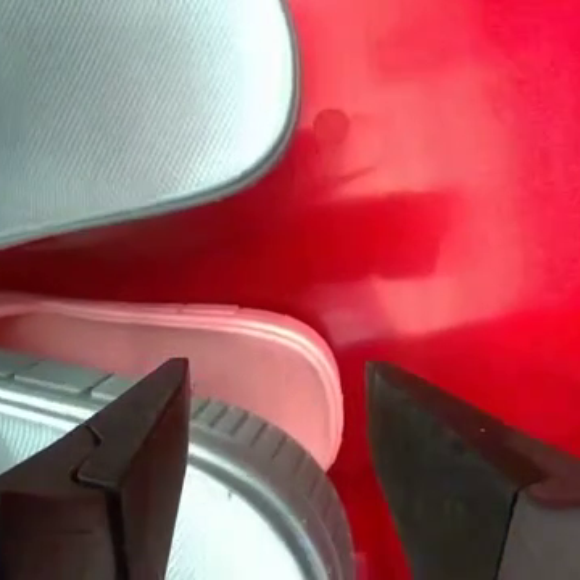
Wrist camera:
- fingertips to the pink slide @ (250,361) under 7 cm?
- No
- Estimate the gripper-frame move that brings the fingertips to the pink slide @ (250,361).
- Left by 0.6 cm / down by 3.5 cm / forward by 8.0 cm
